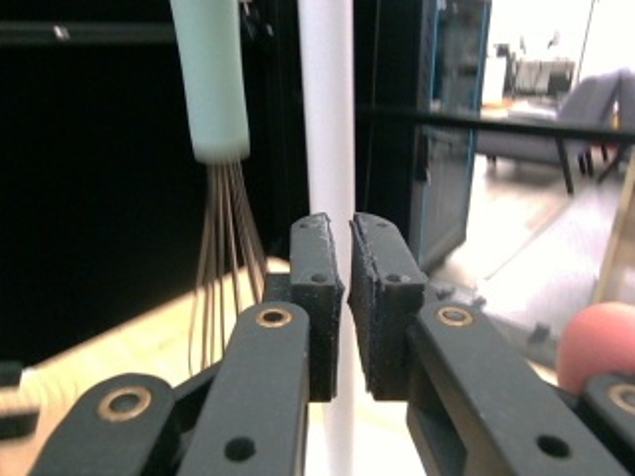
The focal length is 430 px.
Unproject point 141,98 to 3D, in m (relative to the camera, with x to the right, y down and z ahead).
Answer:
(-0.465, -0.370, 1.133)

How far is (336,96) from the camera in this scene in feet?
0.528

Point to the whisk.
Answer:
[217,179]

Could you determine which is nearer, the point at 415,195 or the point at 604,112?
the point at 415,195

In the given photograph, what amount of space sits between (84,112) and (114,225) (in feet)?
0.992

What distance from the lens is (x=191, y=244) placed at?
1375 mm

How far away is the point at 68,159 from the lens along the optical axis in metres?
1.043

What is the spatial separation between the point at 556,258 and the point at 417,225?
0.933m

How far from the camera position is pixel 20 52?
910 mm

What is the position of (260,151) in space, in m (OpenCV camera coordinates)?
(-0.193, -0.294, 1.468)

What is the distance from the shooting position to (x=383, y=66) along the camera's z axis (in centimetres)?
136.9

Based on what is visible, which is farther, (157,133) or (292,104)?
(292,104)

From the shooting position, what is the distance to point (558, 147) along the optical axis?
2.903m

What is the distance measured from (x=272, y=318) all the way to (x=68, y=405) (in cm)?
47.2

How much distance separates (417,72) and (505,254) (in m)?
1.194

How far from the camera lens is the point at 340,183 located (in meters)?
0.174

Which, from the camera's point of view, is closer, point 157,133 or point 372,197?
point 157,133

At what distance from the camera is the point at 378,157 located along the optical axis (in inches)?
57.26
